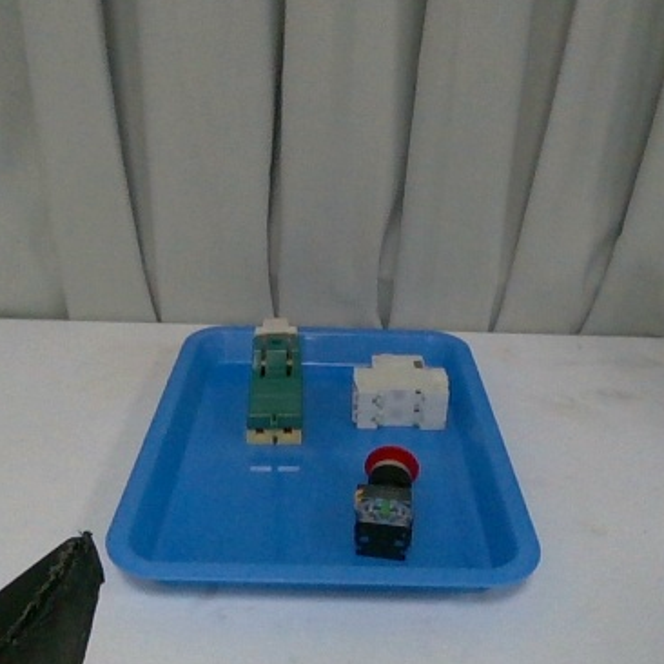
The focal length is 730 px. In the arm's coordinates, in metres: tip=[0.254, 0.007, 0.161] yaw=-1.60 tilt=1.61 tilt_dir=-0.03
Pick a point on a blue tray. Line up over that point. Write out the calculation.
Blue tray: pixel (211, 508)
Spot straight below the gripper: below the image
Gap right in the image ≈ -0.076 m
Gap up in the image ≈ 0.337 m
Image right, in the arm's axes = (cos(yaw), sin(yaw)) = (cos(-1.60), sin(-1.60)) = (-0.029, -1.000)
Image up, in the arm's axes = (-sin(yaw), cos(yaw)) = (1.000, -0.029)
Move = gap right · image right + gap up · image up = -0.076 · (-0.029, -1.000) + 0.337 · (1.000, -0.029) = (0.339, 0.066) m
Goal = tip + move = (0.254, 0.007) + (0.339, 0.066) = (0.593, 0.073) m
Length of the move = √(0.339² + 0.066²) = 0.345 m
Lined up to begin with (within 0.02 m)? 0.345 ≥ 0.02, so no
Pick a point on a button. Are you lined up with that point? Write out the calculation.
Button: pixel (385, 508)
Spot straight below the gripper: below the image
Gap right in the image ≈ 0.041 m
Gap up in the image ≈ 0.294 m
Image right, in the arm's axes = (cos(yaw), sin(yaw)) = (cos(-1.60), sin(-1.60)) = (-0.029, -1.000)
Image up, in the arm's axes = (-sin(yaw), cos(yaw)) = (1.000, -0.029)
Move = gap right · image right + gap up · image up = 0.041 · (-0.029, -1.000) + 0.294 · (1.000, -0.029) = (0.293, -0.050) m
Goal = tip + move = (0.254, 0.007) + (0.293, -0.050) = (0.547, -0.043) m
Length of the move = √(0.293² + (-0.050)²) = 0.297 m
Lined up (within 0.02 m)? 0.297 ≥ 0.02, so no
